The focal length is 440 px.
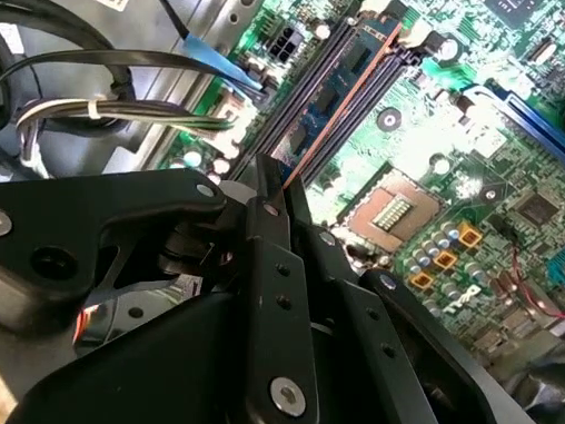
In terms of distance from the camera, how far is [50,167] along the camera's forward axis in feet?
0.73

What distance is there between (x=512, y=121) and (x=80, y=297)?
0.701 feet

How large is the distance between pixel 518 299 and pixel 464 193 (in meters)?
0.09

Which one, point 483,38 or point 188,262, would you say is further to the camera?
point 483,38

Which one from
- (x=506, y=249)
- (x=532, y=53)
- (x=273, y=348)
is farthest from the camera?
(x=506, y=249)

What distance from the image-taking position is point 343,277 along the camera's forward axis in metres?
0.11

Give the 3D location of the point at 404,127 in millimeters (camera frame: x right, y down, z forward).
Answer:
(59, -41, 217)

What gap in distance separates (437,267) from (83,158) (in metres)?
0.21

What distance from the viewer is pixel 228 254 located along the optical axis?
0.355ft

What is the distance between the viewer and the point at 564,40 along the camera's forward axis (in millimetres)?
201

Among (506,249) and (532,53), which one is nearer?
(532,53)

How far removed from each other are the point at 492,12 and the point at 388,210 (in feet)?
0.34

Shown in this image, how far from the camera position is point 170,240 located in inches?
4.10

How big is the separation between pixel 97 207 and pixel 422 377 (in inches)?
3.10

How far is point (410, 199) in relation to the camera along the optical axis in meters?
0.24

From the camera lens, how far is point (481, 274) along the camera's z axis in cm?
26.3

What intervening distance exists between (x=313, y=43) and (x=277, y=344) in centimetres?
15.0

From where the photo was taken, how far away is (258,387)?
0.06m

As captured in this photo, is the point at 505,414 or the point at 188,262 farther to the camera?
the point at 188,262

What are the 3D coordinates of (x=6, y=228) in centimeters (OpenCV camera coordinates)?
(-4.3, 0.3, 6.6)

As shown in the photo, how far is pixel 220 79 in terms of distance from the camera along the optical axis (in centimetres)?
19.5

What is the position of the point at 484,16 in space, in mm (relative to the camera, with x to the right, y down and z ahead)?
(87, -85, 191)

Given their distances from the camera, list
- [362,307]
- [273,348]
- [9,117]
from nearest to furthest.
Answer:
[273,348]
[362,307]
[9,117]
